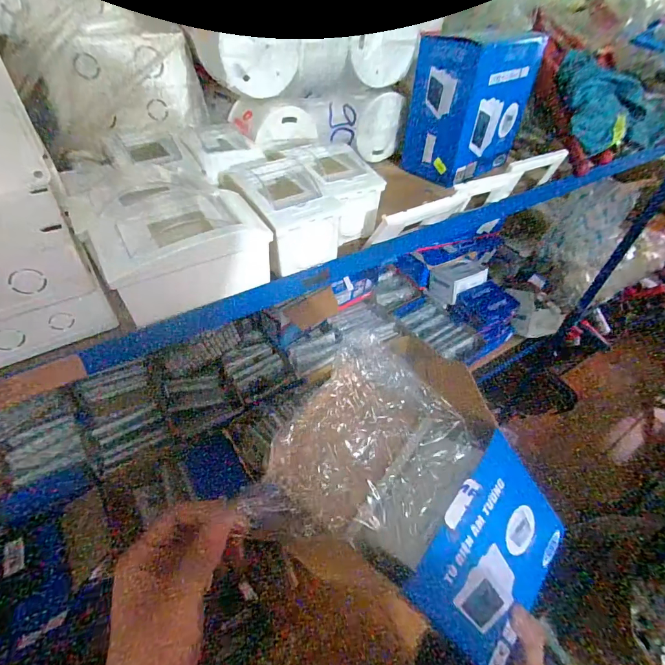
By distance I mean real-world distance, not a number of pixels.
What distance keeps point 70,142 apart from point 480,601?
0.634 meters

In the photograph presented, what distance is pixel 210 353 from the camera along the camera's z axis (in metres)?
0.859

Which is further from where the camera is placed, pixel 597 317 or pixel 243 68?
pixel 597 317

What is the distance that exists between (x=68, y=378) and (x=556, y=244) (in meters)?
1.322

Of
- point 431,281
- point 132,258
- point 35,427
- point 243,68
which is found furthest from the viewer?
point 431,281

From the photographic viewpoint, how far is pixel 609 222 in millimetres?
1116

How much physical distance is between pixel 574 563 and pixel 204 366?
1102 mm

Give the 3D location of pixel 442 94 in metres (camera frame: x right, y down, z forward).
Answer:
(0.142, -0.309, 0.489)

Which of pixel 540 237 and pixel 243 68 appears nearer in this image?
pixel 243 68

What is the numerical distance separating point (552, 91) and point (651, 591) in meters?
1.078

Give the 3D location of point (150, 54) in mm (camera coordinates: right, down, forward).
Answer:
(-210, -322, 436)

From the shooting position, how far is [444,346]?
933 mm

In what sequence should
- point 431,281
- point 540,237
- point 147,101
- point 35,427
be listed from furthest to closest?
point 540,237 > point 431,281 > point 35,427 > point 147,101

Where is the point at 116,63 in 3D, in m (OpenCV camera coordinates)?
(-0.242, -0.303, 0.424)

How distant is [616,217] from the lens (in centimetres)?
111.3

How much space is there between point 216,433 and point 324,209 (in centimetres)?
55.8

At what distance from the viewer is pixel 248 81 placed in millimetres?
425

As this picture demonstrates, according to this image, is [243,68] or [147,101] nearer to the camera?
[243,68]

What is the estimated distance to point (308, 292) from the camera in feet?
2.820

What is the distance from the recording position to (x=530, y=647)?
341 mm

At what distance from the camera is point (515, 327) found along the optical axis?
1047mm

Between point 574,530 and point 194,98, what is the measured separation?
52.28 inches

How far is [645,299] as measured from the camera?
195.9 cm
